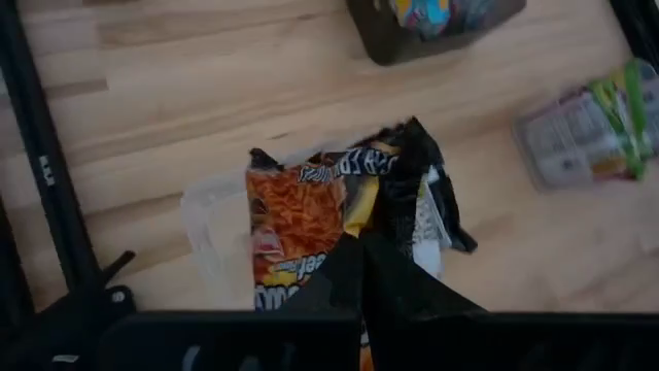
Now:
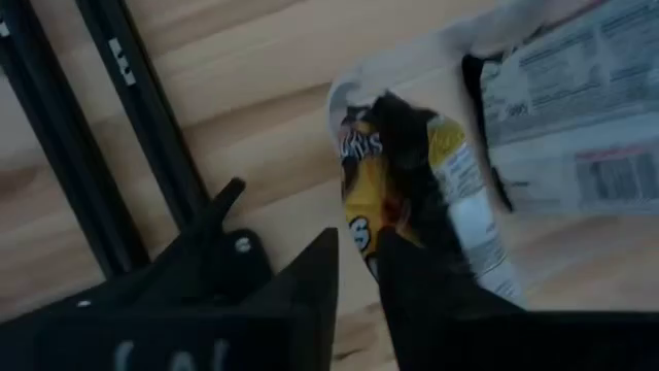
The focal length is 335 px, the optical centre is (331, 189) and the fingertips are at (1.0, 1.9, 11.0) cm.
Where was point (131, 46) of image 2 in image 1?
[55, 160]
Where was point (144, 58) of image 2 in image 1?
[64, 167]
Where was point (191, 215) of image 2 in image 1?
[80, 278]
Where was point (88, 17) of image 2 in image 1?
[26, 137]
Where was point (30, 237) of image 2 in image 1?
out of view
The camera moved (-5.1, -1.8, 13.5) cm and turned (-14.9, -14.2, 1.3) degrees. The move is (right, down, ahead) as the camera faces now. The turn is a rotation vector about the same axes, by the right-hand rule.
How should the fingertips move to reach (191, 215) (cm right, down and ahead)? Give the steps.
Match in image 1: (80, 278)
Lens distortion: small
Corrected for the turn = (80, 278) rotated by (14.9, 14.2, -1.3) degrees = (198, 187)
Disparity in y = 187 - 215 = -28 px
Pixels from centre = 187 - 189 = -2 px
Depth = (focal length * move down - pixels from centre * move ahead) / disparity = (335 * (-1.8) - (-2) * 13.5) / (-28) = (-603 - (-27)) / (-28) = -576 / (-28) = 20.6 cm
Right of the camera = (x - centre x) * depth / focal length = (191 - 331) * 20.6 / 335 = -8.6 cm
Down from the camera = (y - centre y) * depth / focal length = (215 - 189) * 20.6 / 335 = 1.6 cm
Offset = (right, down, depth) - fingertips = (-8.6, 1.6, 20.6) - (1.0, 1.9, 11.0) = (-9.6, -0.3, 9.6) cm
If I closed now, would that point be between the fingertips? no
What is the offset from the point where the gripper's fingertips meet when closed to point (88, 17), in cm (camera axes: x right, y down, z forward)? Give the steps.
Match in image 1: (26, 137)
Lens distortion: too large to triangulate
Depth by eye ~ 19.2 cm
Right of the camera ~ -14.2 cm
Down from the camera ~ -10.0 cm
Offset = (right, down, depth) - fingertips = (-14.2, -10.0, 19.2) - (1.0, 1.9, 11.0) = (-15.2, -11.9, 8.2) cm
If I closed now, would that point be between the fingertips? no
